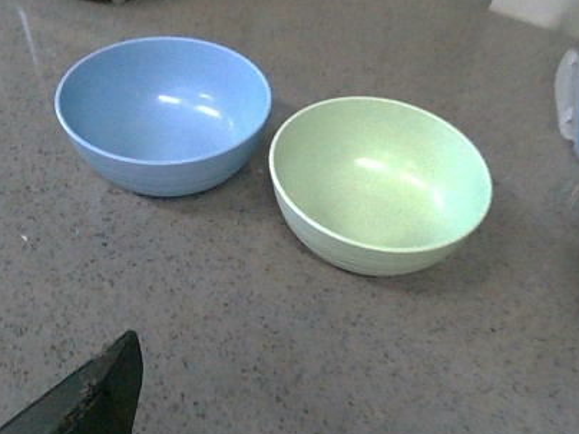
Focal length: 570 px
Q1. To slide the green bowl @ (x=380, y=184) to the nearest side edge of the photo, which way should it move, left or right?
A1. right

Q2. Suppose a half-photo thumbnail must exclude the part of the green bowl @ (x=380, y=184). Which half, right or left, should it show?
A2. left

